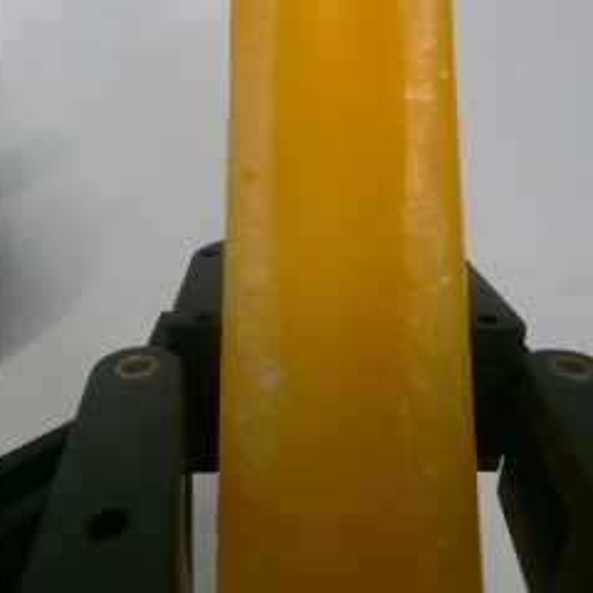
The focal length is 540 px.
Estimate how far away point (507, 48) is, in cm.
25.5
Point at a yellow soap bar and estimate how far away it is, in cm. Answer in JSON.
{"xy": [349, 505], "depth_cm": 7.0}
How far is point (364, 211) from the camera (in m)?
0.08
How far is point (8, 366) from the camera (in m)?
0.19
